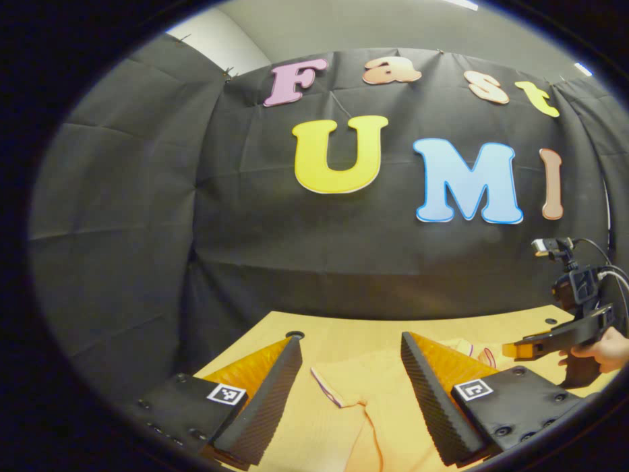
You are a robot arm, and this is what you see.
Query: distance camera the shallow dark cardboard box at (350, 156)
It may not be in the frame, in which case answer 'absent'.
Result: absent
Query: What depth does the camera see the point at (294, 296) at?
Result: 0.763 m
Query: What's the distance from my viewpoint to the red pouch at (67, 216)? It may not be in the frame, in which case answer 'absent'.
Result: absent
